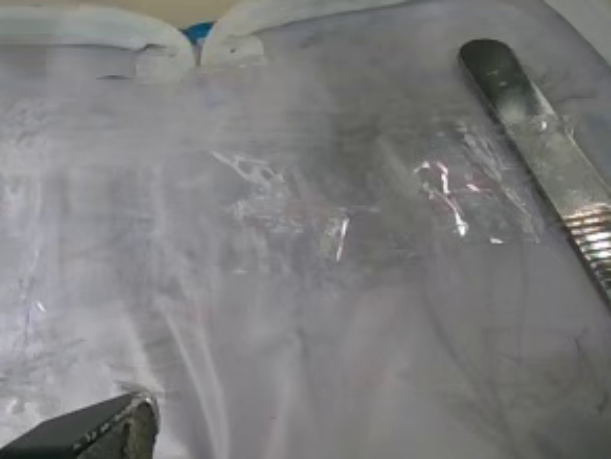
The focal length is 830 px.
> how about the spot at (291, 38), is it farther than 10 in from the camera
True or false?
false
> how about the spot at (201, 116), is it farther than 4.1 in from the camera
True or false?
true
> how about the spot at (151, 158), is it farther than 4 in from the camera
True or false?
true
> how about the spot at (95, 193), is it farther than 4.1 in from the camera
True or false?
true
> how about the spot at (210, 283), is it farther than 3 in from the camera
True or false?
true
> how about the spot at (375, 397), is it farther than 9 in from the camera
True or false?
false
